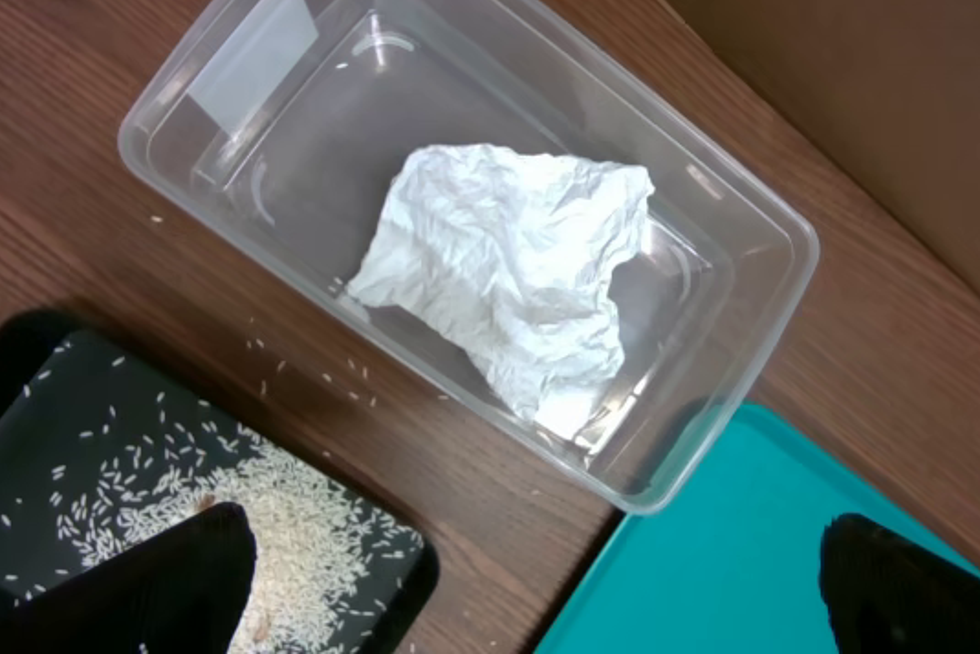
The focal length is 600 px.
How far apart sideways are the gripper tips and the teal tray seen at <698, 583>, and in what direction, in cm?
right 10.9 cm
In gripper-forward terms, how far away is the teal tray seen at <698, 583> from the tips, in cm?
approximately 22.2 cm
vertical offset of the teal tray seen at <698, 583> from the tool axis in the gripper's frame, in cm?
down 27.2 cm
